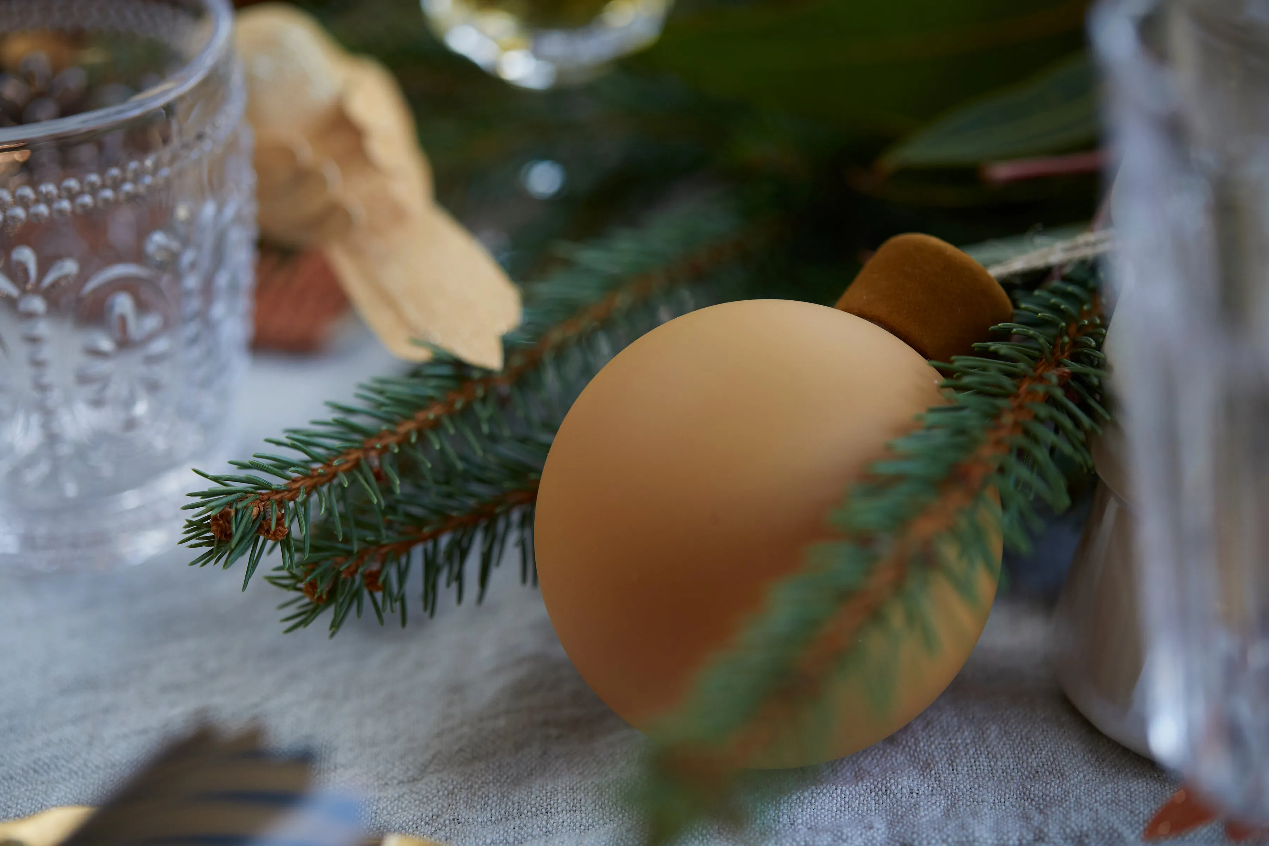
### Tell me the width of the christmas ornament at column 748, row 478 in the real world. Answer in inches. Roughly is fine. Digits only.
3

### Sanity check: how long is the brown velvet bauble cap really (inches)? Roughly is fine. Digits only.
1

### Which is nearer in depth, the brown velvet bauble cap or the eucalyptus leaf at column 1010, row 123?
brown velvet bauble cap

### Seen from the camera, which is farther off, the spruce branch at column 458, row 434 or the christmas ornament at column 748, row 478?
spruce branch

